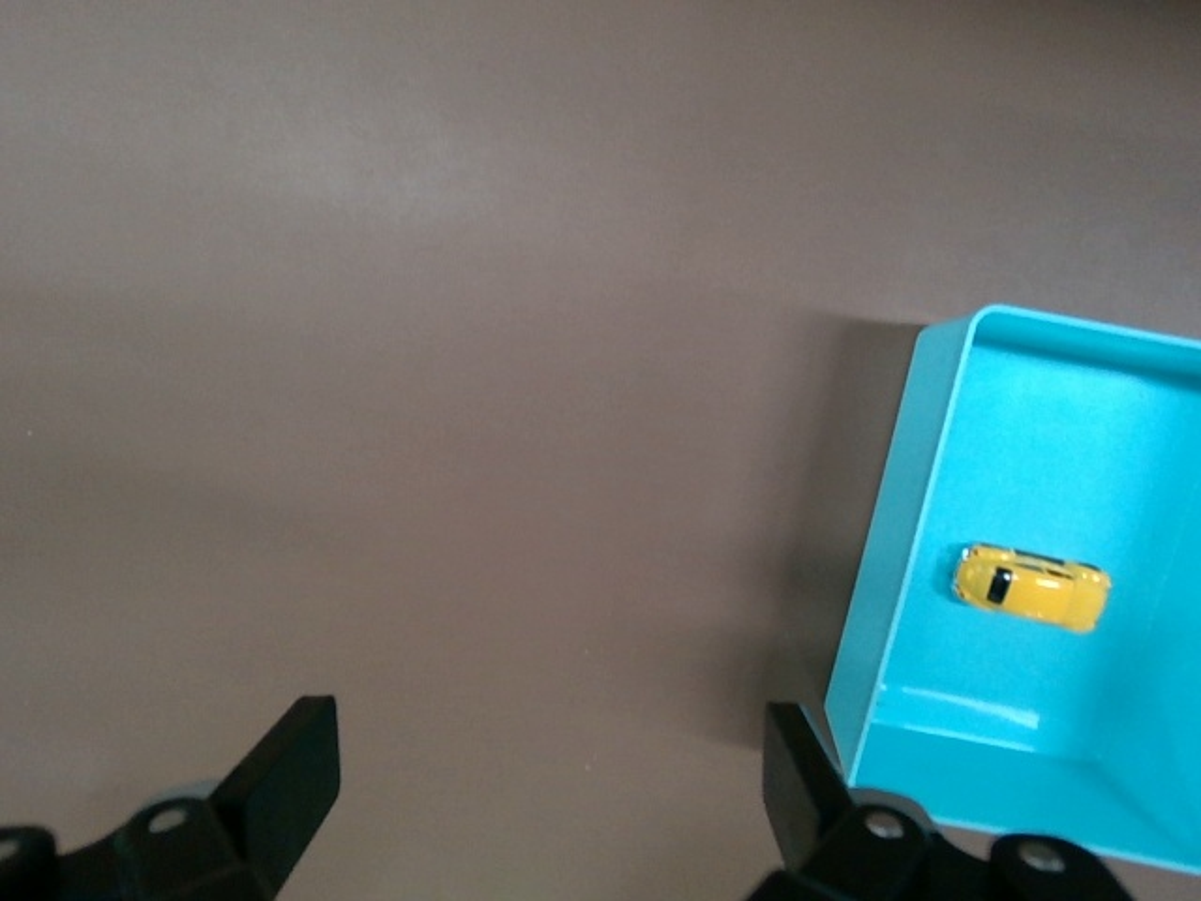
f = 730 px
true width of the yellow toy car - 4.7 centimetres.
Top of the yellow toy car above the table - 3.2 centimetres.
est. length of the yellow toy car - 10.4 centimetres.
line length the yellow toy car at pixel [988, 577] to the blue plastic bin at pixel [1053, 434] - 11.3 centimetres.
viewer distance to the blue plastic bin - 51.3 centimetres.
